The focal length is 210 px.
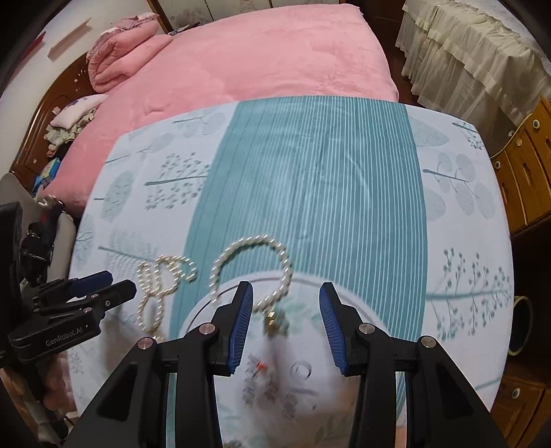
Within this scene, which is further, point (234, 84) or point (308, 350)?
point (234, 84)

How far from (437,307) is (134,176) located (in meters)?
0.410

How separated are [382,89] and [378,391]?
1.893 feet

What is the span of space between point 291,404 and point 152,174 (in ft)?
1.040

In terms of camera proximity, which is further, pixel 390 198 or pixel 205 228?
pixel 205 228

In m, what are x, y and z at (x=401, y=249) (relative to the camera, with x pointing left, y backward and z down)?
(-0.108, -0.160, 0.021)

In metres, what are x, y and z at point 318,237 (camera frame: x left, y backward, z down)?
(-0.037, -0.179, 0.012)

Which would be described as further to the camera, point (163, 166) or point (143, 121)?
point (143, 121)

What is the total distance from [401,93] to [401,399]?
162.5 cm

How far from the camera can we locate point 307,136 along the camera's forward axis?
222 millimetres

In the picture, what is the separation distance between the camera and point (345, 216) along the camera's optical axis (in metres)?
0.181

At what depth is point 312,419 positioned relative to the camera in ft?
0.398

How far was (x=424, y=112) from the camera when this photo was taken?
0.679 ft

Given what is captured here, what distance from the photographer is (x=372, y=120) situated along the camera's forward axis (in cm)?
21.5

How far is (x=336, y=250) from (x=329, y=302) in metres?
0.083

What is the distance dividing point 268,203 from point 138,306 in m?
0.188

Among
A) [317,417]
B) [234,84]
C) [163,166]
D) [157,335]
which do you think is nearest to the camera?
[317,417]

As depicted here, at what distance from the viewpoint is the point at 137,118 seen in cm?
59.9

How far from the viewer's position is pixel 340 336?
71 millimetres

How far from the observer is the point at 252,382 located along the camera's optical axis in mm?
144

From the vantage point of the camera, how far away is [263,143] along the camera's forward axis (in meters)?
0.230

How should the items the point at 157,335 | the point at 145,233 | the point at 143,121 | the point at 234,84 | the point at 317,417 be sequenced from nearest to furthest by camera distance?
the point at 317,417 < the point at 157,335 < the point at 145,233 < the point at 234,84 < the point at 143,121

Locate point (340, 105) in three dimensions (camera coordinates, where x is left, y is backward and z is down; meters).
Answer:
(-0.080, -0.231, -0.151)
